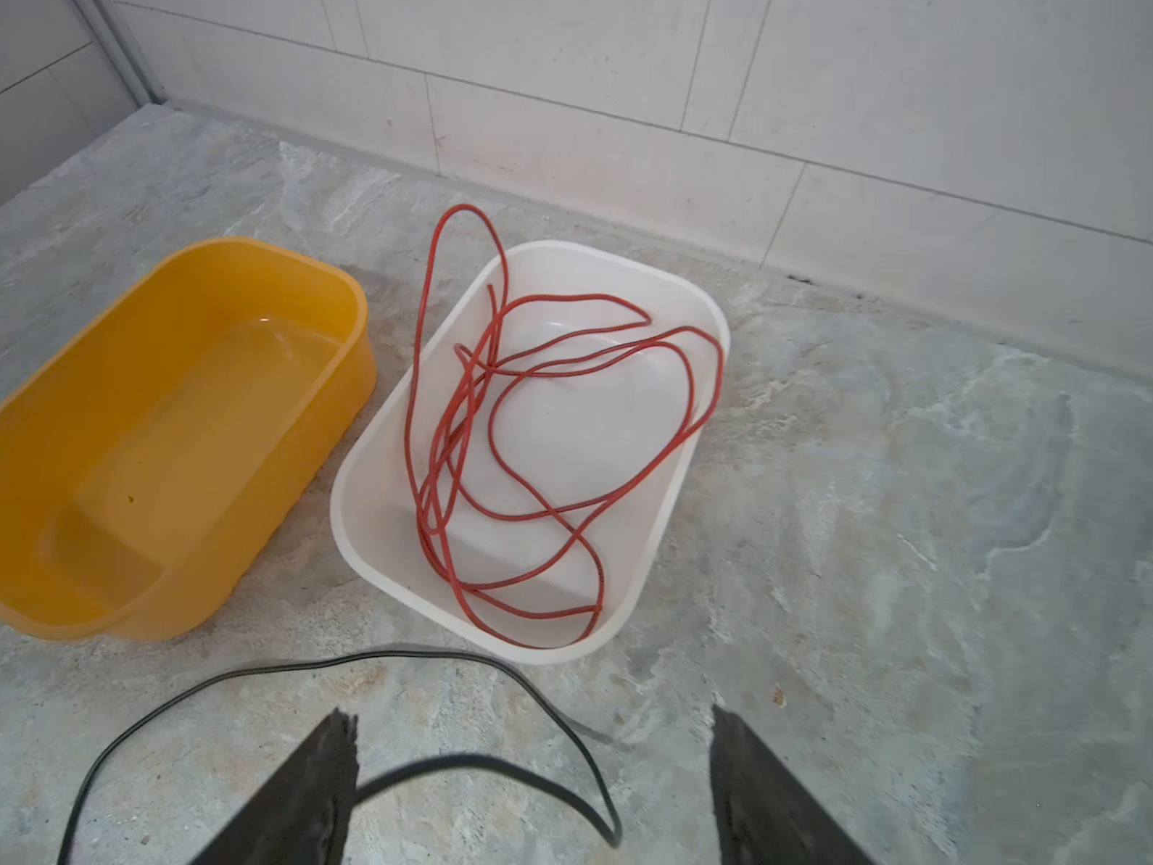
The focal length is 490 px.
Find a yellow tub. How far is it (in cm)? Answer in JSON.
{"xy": [311, 447], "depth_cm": 30.0}
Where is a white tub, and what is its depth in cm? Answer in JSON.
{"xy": [605, 263], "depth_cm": 32.7}
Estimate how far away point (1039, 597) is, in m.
0.282
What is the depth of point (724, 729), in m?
0.086
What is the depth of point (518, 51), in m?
0.394
